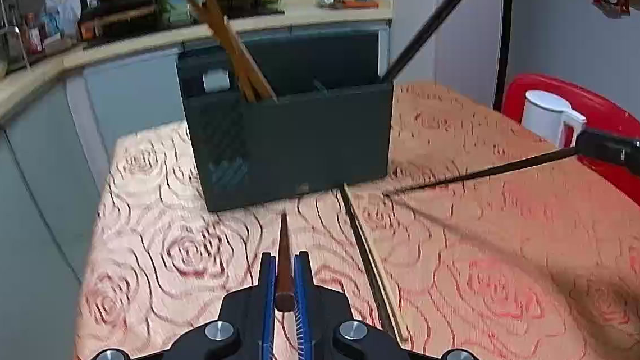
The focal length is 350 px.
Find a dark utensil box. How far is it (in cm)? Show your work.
Location: (325, 132)
Edge pixels: (276, 37), (306, 192)
Size in the image = sqrt((306 - 276)^2 + (192 - 37)^2) = 158 px
Physical size ≈ 16.6 cm
Depth = focal length * physical size / size in the image = 350 * 16.6 / 158 = 36.8 cm
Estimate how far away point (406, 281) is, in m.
0.265
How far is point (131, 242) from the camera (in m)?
0.333
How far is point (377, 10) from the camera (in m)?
1.129
